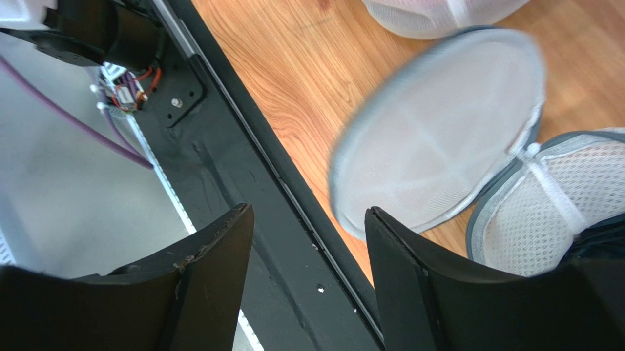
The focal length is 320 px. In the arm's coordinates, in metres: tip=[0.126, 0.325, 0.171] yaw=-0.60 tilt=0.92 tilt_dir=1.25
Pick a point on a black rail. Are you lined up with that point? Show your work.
Black rail: pixel (220, 131)
Where the gripper would land if lowered straight down: (367, 191)
Error right in the image ≈ -0.164 m
Error up in the image ≈ 0.064 m
Image right, in the arm's axes = (cos(yaw), sin(yaw)) = (cos(-0.60), sin(-0.60)) = (0.825, -0.565)
Image up, in the arm's axes = (-sin(yaw), cos(yaw)) = (0.565, 0.825)
Move = error right × image right + error up × image up = -0.164 × (0.825, -0.565) + 0.064 × (0.565, 0.825) = (-0.099, 0.145) m
New position = tip + move = (0.126, 0.325) + (-0.099, 0.145) = (0.027, 0.470) m
Length of the move = √((-0.099)² + 0.145²) = 0.176 m
Lined up (within 0.02 m)? 0.176 ≥ 0.02, so no
